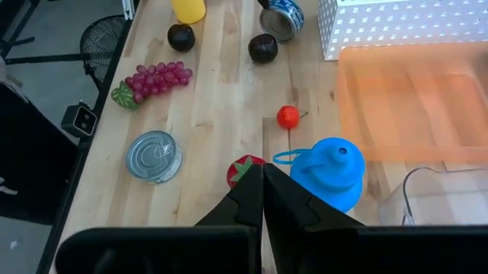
Tell me the coordinates of the blue bottle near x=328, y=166 in the camera's frame of reference, where the axes are x right, y down, z forward, in millimeters. (70, 25, 204)
